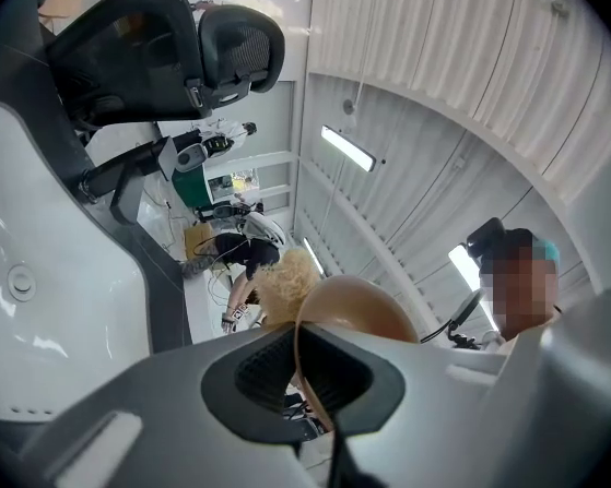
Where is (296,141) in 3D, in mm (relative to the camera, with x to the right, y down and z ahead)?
(-186, -2393, 3460)

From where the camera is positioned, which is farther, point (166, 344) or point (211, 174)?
point (211, 174)

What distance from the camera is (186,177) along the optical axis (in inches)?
92.33

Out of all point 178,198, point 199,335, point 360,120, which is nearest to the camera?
point 199,335

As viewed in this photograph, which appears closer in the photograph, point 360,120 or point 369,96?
point 369,96

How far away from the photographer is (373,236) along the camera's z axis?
2577mm

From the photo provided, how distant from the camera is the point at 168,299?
35.7 centimetres

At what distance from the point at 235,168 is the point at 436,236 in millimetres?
3908

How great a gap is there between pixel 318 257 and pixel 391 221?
280.7 cm

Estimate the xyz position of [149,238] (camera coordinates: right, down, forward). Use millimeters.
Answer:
(-419, -13, 339)

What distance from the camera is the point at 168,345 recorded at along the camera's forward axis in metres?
0.277

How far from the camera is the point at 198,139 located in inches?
67.25

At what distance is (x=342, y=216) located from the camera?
10.933ft

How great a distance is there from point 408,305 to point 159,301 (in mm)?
2755

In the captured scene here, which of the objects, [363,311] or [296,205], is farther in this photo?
[296,205]

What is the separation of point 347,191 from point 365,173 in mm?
639

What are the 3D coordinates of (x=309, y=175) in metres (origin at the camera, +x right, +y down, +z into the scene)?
(0.116, -1.697, 3.876)

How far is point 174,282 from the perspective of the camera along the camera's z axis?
419 mm

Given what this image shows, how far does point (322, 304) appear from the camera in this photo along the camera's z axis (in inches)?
5.29

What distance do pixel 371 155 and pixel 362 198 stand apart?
3.013 ft

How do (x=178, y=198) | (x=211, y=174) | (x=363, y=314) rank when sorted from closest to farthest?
(x=363, y=314) < (x=178, y=198) < (x=211, y=174)

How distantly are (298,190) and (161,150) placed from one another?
4676mm

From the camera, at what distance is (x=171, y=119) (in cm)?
38.9
